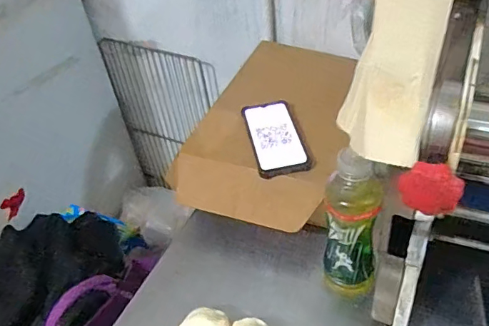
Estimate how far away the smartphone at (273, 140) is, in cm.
74.5
